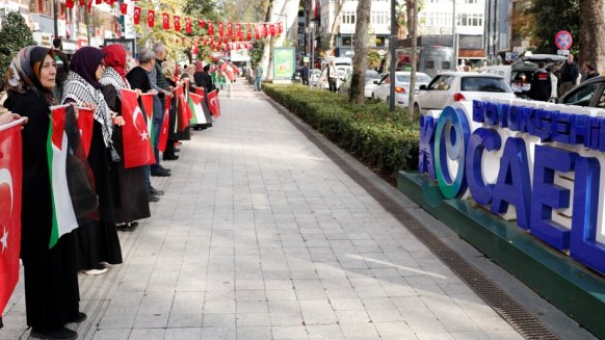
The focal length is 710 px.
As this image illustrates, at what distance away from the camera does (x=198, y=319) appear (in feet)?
15.3

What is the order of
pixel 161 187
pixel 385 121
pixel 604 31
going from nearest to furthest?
pixel 161 187 → pixel 385 121 → pixel 604 31

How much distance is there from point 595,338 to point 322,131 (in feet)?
40.3

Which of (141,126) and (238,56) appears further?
(238,56)

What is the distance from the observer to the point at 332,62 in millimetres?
35707

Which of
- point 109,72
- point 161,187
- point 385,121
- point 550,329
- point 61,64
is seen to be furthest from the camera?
point 385,121

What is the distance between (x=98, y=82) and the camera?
18.2ft

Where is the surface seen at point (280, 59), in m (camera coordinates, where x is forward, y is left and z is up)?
(40.55, 1.28, 6.29)

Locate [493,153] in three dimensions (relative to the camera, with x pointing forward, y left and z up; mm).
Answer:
(6484, -1734, 151)

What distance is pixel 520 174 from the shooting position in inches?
224

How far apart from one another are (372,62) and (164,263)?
52.8 m

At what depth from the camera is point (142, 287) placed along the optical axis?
17.6 ft

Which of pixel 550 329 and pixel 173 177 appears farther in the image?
pixel 173 177

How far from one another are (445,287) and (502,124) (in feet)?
5.30

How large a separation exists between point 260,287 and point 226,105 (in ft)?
81.2

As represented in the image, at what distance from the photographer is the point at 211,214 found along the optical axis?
314 inches

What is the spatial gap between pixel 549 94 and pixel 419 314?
15154 millimetres

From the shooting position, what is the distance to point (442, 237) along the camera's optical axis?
684cm

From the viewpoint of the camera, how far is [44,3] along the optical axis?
42695 mm

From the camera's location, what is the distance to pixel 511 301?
5047mm

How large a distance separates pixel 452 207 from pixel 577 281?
2552 mm

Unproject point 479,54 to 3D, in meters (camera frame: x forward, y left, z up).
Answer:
(45.39, -11.27, 7.34)

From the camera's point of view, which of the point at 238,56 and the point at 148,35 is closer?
the point at 148,35
